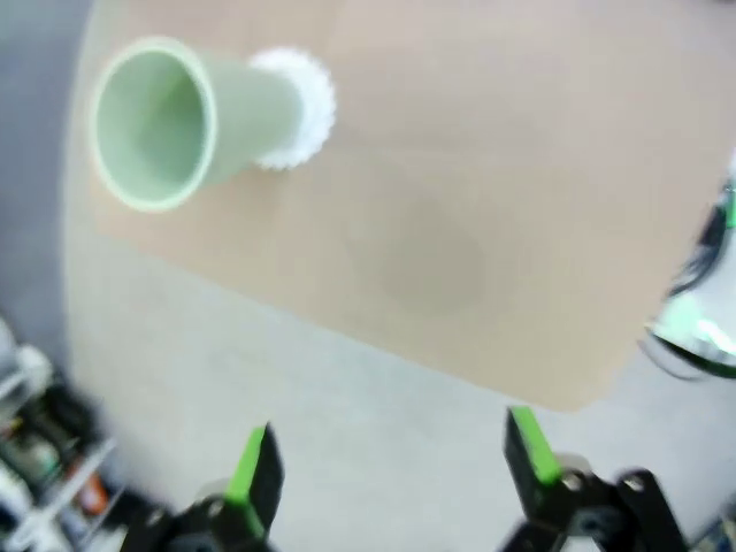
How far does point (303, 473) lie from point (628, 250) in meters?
1.710

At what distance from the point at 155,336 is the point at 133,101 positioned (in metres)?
1.582

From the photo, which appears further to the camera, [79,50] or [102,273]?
[102,273]

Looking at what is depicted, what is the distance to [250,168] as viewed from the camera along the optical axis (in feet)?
1.139

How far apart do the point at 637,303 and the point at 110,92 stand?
433 millimetres

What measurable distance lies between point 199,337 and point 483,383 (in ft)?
4.452

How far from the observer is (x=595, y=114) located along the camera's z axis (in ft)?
0.902

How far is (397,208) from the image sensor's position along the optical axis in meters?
0.339

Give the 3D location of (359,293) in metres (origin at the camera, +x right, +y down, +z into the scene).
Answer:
(-0.007, 0.009, 0.376)

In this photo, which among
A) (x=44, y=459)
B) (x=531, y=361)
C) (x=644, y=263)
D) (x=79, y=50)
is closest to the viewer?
(x=644, y=263)

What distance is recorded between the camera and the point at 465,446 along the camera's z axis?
1.471m

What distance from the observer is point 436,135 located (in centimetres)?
30.9

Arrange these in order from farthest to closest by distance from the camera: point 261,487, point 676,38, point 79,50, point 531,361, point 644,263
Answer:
1. point 79,50
2. point 531,361
3. point 644,263
4. point 676,38
5. point 261,487

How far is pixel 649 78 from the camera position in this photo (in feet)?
0.823

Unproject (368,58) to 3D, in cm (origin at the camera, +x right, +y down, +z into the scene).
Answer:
(0.1, -17.5, 29.3)

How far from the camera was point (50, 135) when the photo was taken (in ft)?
4.392

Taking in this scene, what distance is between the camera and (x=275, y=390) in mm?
1529

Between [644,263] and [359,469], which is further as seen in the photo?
[359,469]

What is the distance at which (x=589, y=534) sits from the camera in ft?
0.271

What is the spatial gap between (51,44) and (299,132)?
1.765 meters

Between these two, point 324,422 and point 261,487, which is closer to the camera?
point 261,487

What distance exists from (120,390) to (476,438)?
167.1 cm

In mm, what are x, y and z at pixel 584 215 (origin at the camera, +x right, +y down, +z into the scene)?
(178, -56, 309)
